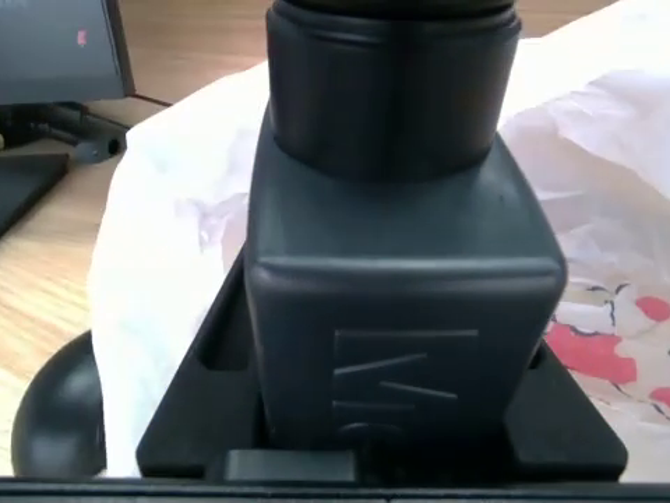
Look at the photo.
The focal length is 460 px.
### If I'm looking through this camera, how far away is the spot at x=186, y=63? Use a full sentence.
The spot at x=186, y=63 sits 40.2 cm from the camera.

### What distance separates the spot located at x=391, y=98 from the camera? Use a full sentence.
Relative to the camera, the spot located at x=391, y=98 sits at a depth of 5.4 cm.

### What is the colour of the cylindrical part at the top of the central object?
The cylindrical part is black.

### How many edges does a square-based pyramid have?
Eight edges.

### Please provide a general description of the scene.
A dark, square-sided object with embossed markings and a cylindrical upper part fills the centre of the view, in front of a black base. Behind it, a pale, wrinkled sheet or bag with red markings lies on a light wooden surface. Part of a dark, panel-like device and some cables are visible at the upper left.

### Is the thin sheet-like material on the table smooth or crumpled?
The material is crumpled, with visible creases.

